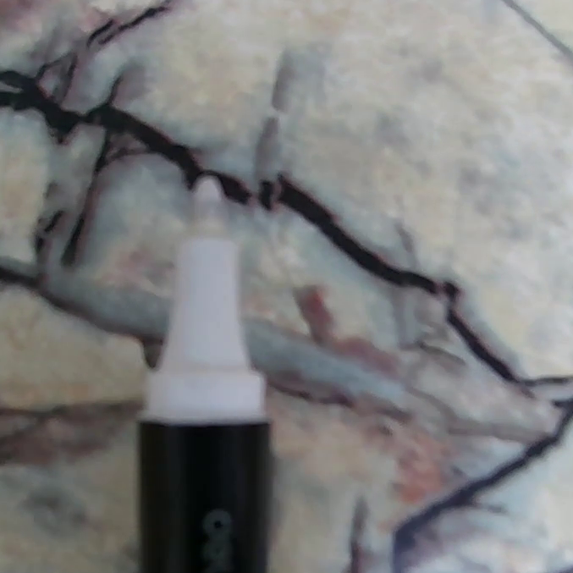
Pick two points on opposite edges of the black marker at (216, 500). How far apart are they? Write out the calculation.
Actual size ≈ 1.3 cm
Opposite edges: (140, 500), (269, 500)
Size in the image = 269 − 140 = 129 px
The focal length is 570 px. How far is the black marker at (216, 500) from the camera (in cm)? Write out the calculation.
Distance from the camera = focal length × actual size / size in the image = 570 × 1.3 / 129 = 5.7 cm
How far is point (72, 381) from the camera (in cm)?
10.3
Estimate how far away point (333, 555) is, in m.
0.102
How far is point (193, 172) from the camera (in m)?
0.100
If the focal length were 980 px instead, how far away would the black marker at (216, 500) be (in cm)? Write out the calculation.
Distance from the camera = focal length × actual size / size in the image = 980 × 1.3 / 129 = 9.9 cm
